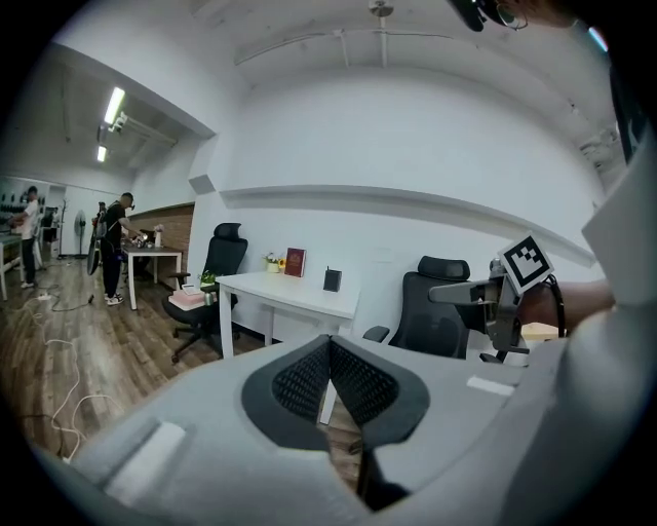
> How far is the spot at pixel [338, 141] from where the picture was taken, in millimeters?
Its depth is about 1053 mm.
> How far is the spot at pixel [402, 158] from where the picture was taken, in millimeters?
Its depth is about 946 mm.
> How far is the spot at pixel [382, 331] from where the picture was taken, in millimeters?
Its depth is about 694 mm.
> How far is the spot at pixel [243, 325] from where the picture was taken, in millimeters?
Its depth is about 1463 mm.
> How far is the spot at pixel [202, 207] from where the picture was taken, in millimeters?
Its depth is about 1391 mm.
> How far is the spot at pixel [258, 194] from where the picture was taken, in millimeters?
Its depth is about 1411 mm.
